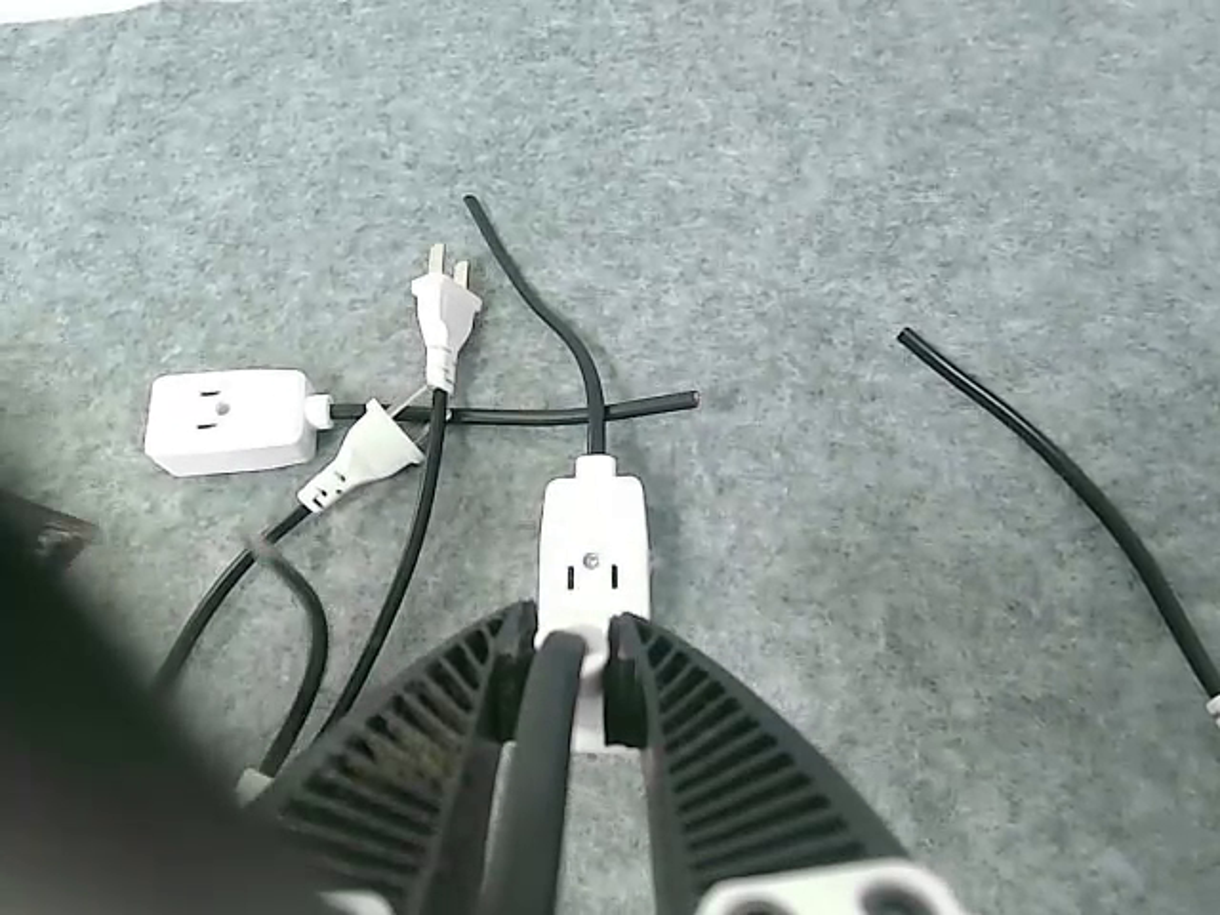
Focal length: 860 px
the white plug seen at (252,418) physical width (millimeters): 33
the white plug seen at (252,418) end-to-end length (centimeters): 5.6
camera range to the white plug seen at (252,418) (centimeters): 27.4
